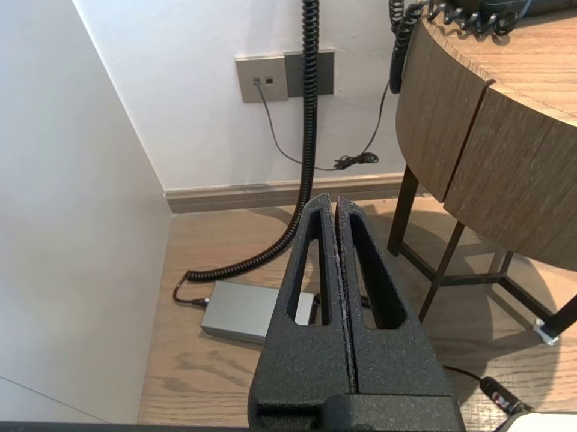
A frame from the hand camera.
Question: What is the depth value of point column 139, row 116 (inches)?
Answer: 29.2

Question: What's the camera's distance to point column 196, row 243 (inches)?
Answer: 35.3

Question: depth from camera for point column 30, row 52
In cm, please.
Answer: 47.3

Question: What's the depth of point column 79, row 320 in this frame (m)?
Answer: 0.534

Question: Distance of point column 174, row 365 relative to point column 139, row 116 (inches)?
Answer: 18.6

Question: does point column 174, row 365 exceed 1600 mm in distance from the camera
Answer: no

